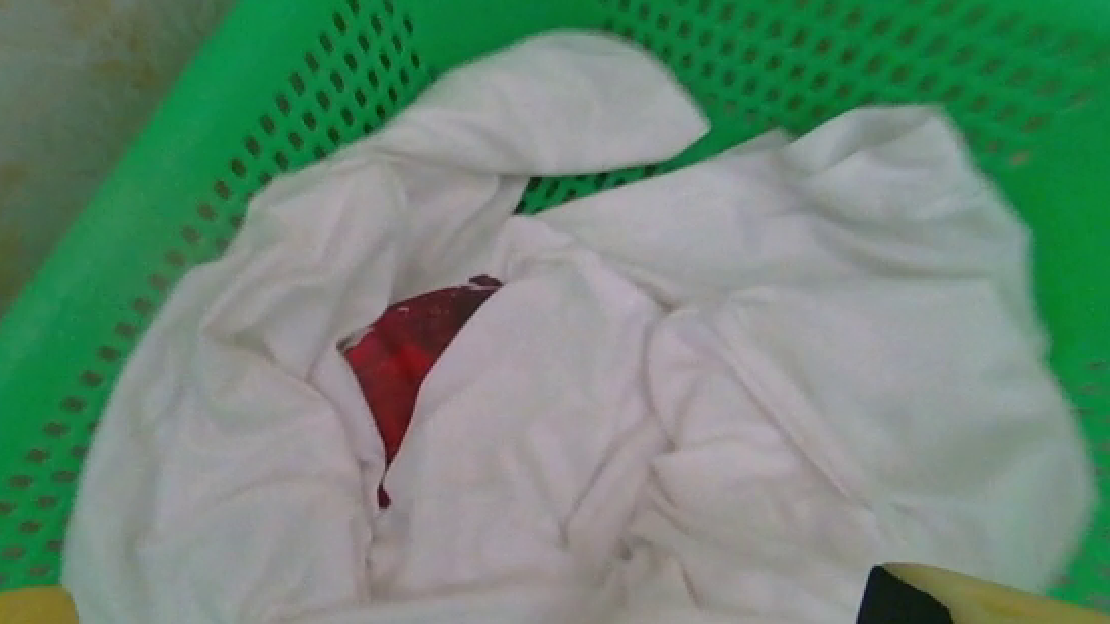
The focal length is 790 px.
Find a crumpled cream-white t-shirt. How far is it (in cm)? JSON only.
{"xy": [627, 431], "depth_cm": 22.6}
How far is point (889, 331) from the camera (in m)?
0.220
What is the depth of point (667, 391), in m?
0.225
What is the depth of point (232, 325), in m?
0.201
